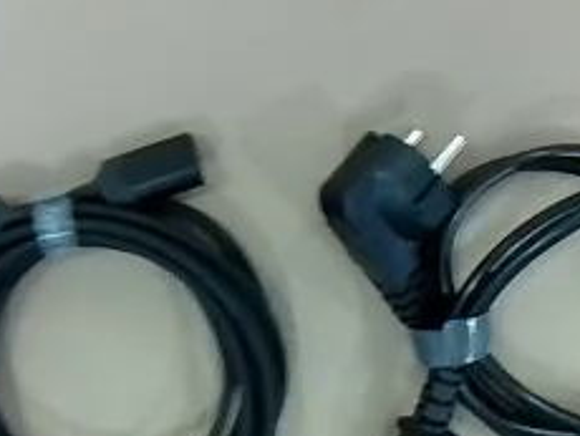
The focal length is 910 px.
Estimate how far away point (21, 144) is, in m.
0.277
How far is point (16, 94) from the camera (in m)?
0.272
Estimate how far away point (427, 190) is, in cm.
26.9
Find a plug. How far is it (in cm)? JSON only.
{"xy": [387, 200], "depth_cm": 26.9}
